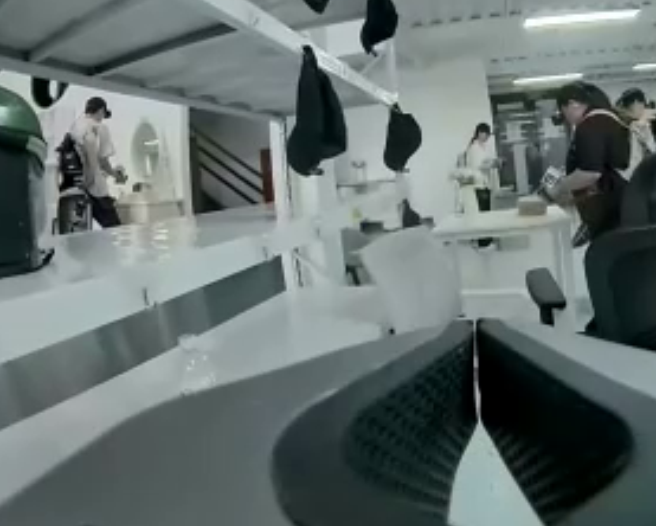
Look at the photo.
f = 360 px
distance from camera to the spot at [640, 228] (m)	0.43
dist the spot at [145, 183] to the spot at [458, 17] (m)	3.82
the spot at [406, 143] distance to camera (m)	1.44
